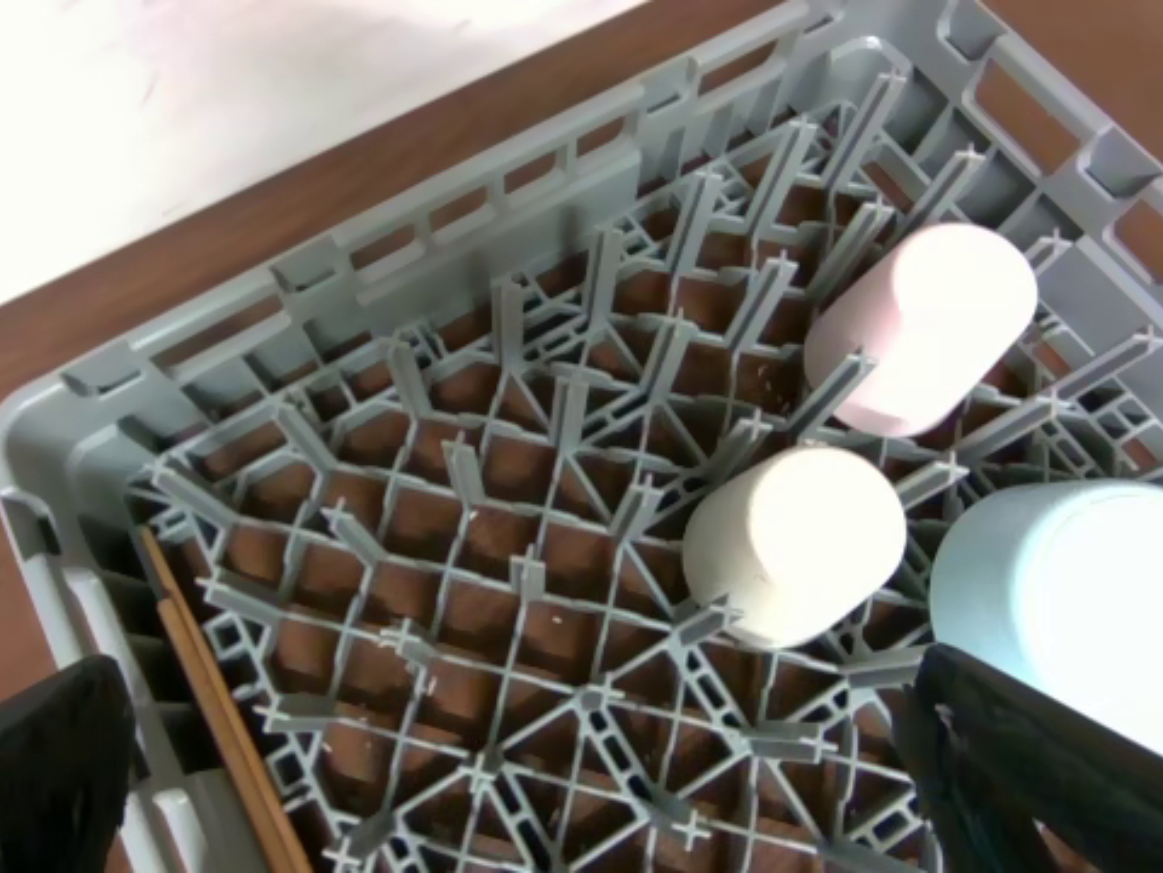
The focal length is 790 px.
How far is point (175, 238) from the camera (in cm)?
46.3
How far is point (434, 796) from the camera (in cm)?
34.1
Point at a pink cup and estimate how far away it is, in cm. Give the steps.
Location: (924, 328)
Edge pixels: (834, 415), (1008, 240)
Span in the image = sqrt((1008 - 834)**2 + (415 - 240)**2) = 247 px
Physical span ~ 10.2 cm
Depth = focal length * physical span / span in the image = 790 * 10.2 / 247 = 32.6 cm
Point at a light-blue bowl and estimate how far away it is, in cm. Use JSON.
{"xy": [1106, 609], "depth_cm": 27.3}
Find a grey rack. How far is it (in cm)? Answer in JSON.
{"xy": [466, 413], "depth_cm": 40.2}
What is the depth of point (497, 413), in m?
0.405
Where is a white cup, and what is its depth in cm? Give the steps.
Location: (795, 546)
Edge pixels: (718, 602), (880, 471)
Span in the image = sqrt((880 - 718)**2 + (602 - 471)**2) = 208 px
Physical span ~ 7.8 cm
Depth = focal length * physical span / span in the image = 790 * 7.8 / 208 = 29.6 cm
